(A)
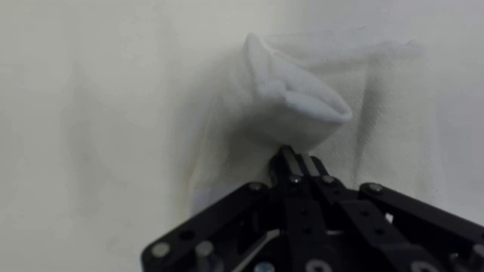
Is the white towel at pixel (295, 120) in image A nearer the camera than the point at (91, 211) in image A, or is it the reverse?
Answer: the white towel at pixel (295, 120) in image A
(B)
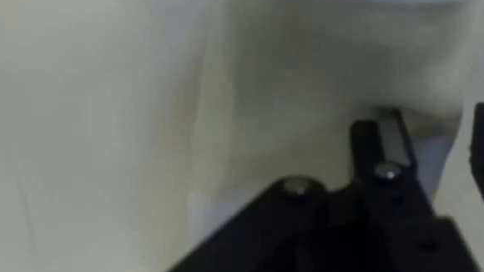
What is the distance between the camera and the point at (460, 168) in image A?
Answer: about 0.180 meters
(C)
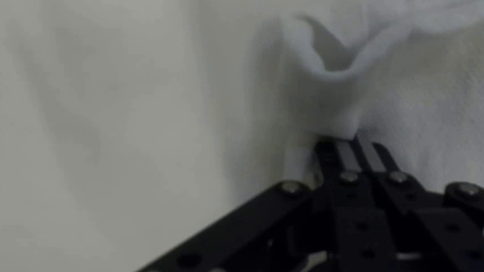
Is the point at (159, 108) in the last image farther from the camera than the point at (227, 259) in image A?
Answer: yep
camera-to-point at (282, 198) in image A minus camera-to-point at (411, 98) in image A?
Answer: about -0.046 meters
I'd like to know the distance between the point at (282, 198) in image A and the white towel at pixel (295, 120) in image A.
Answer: about 0.053 meters
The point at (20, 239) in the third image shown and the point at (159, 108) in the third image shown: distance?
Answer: about 0.123 meters
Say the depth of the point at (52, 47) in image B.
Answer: about 0.222 meters
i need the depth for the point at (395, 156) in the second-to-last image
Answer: about 0.136 meters
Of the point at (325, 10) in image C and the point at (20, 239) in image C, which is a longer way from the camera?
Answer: the point at (20, 239) in image C
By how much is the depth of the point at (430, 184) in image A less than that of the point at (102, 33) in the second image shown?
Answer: 0.041 meters
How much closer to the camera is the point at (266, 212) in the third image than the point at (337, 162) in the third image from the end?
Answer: 0.064 meters
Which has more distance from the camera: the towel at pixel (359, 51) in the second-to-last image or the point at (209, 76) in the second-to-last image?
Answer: the point at (209, 76) in the second-to-last image
